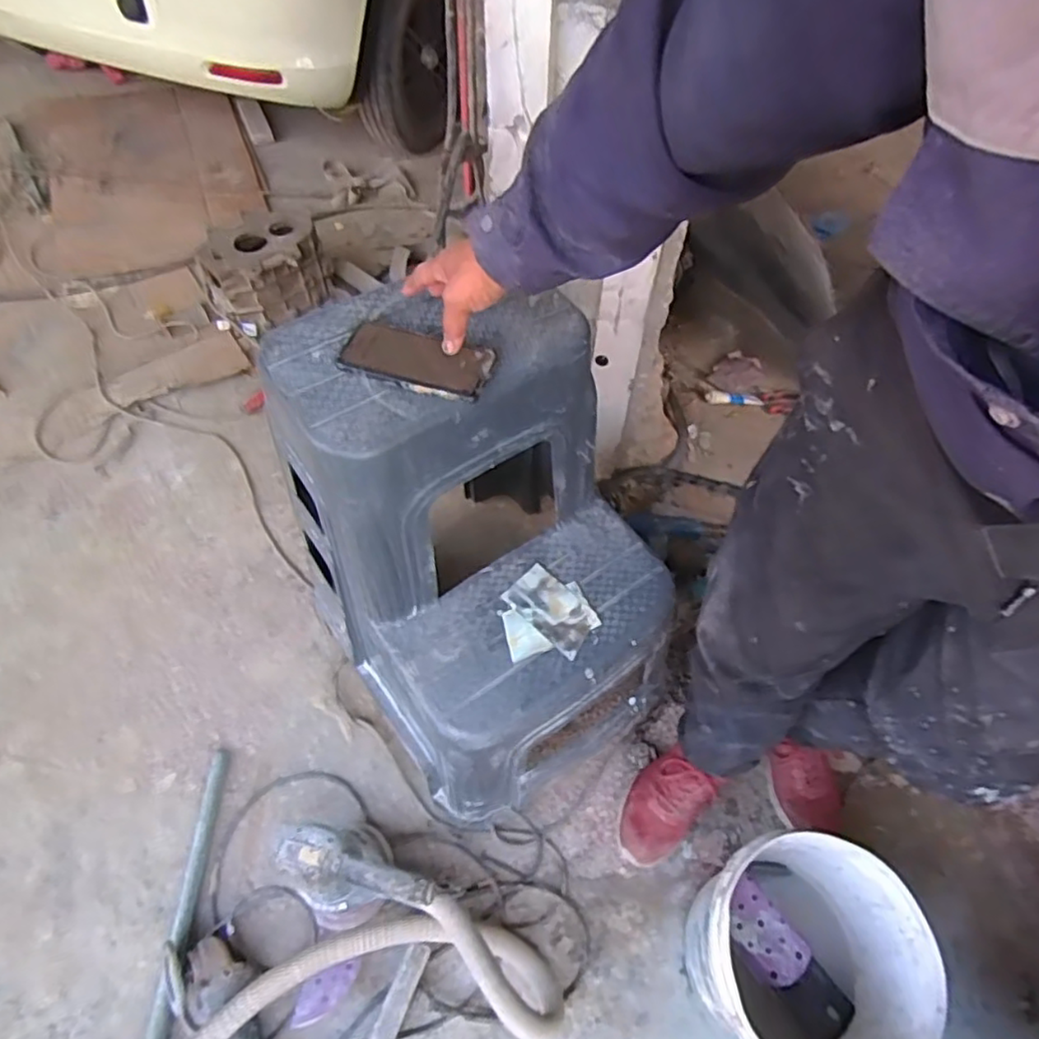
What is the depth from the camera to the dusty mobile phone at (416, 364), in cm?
70.5
